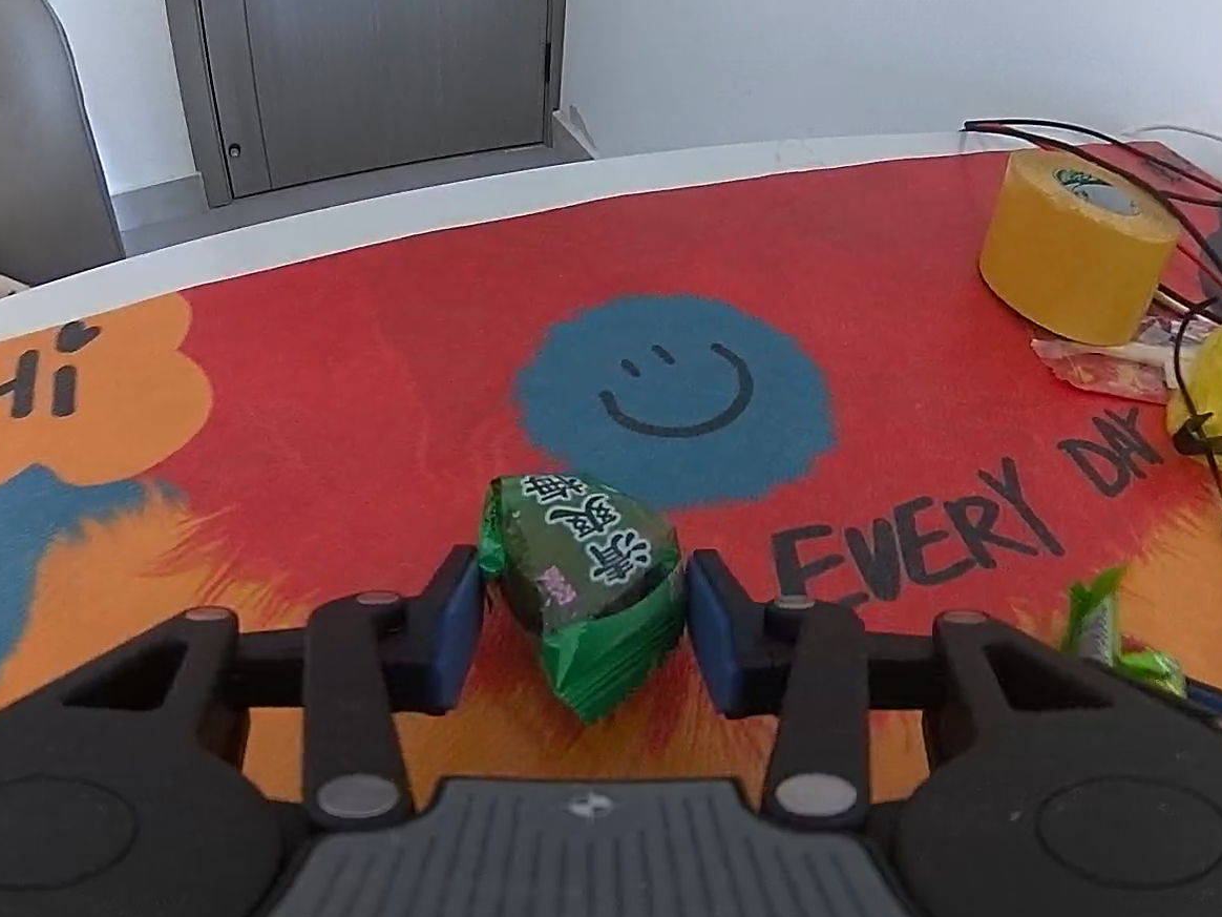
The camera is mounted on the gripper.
<question>Tapping the dark green snack packet at (582, 561) on its left side as the camera sees it: will that move the dark green snack packet at (582, 561) away from the yellow tape roll?</question>
<answer>no</answer>
<question>Assuming grippers parked at each side edge of the image and the closer one picks things up, will the right gripper pick up the yellow tape roll?</question>
<answer>yes</answer>
<question>Does the yellow tape roll fail to be farther from the lens than the dark green snack packet at (582, 561)?</question>
<answer>no</answer>
<question>Is it correct to say that the dark green snack packet at (582, 561) sits farther from the camera than the yellow tape roll?</question>
<answer>no</answer>
